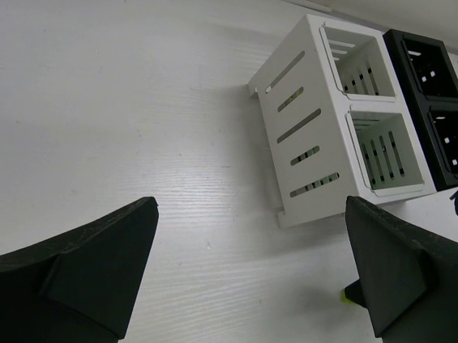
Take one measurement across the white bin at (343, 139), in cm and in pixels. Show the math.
True size ≈ 15.1 cm
Opposite edges: (266, 128), (403, 97)
Apparent size = √((403 - 266)² + (128 - 97)²) = 140 px
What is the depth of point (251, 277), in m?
0.329
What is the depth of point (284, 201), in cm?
35.5
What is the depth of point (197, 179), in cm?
33.4
